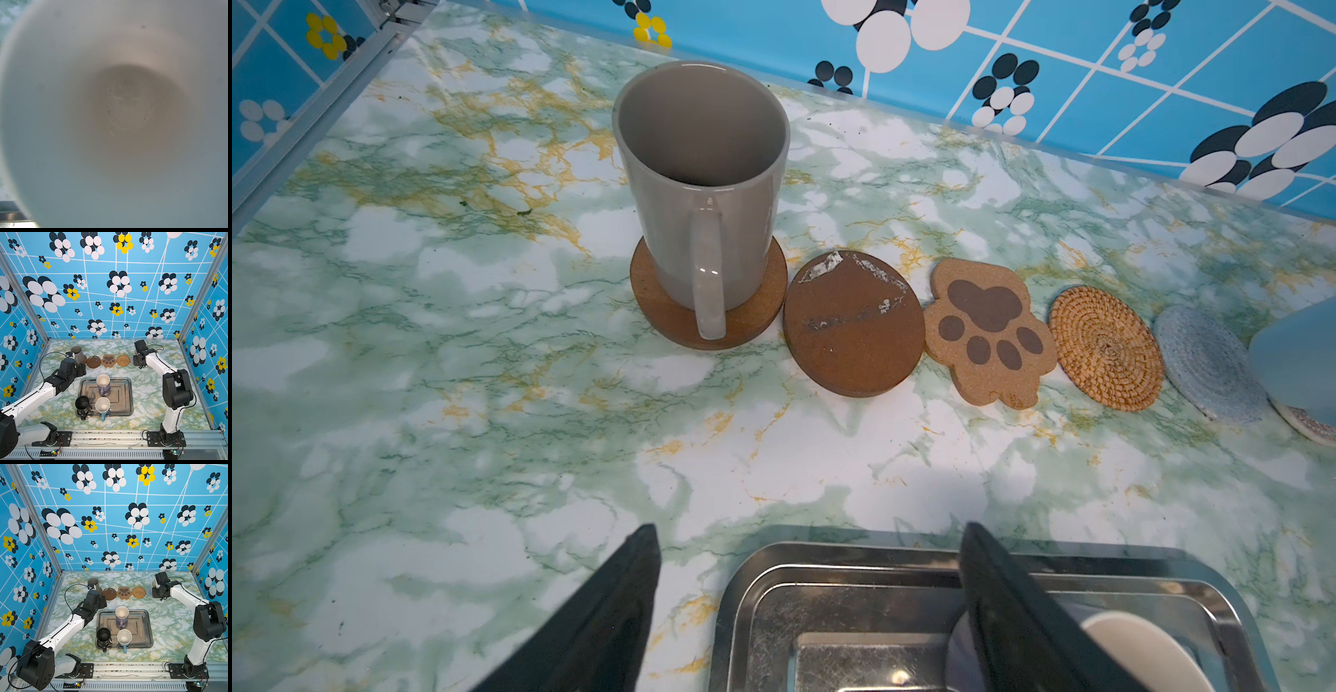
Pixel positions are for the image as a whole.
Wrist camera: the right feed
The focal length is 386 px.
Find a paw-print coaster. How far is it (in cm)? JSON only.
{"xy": [988, 331], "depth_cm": 31.3}
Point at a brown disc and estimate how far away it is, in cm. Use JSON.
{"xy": [662, 312], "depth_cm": 26.1}
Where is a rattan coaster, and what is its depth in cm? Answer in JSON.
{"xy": [1106, 350], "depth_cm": 33.2}
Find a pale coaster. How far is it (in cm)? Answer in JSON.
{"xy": [1205, 364], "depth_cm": 34.6}
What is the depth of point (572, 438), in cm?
22.8
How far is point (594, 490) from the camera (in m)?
0.22
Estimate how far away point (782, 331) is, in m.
0.28
